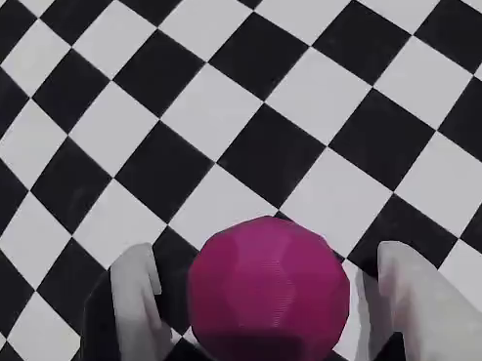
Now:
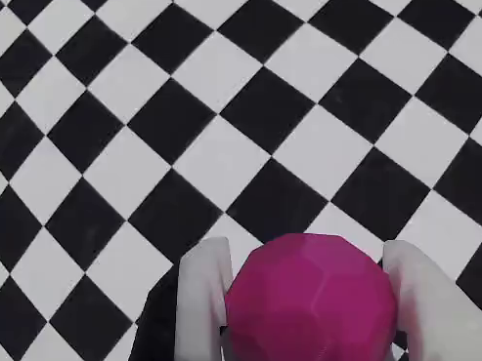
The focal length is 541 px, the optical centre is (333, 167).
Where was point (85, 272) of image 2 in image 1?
[72, 235]
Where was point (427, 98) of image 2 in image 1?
[427, 37]
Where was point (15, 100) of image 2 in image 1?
[0, 65]
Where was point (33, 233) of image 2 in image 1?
[19, 199]
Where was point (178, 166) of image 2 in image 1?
[165, 118]
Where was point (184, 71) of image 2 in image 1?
[170, 22]
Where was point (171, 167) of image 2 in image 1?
[159, 119]
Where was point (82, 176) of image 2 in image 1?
[68, 135]
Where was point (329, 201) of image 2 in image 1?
[327, 146]
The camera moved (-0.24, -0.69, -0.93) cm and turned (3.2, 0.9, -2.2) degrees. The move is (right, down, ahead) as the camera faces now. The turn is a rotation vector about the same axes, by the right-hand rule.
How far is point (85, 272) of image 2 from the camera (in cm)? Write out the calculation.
Same point in image 1: (72, 235)
Lens distortion: too large to triangulate
Depth: about 13.3 cm
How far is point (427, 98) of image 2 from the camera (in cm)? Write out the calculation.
Same point in image 1: (427, 37)
Lens distortion: too large to triangulate
Depth: about 15.6 cm
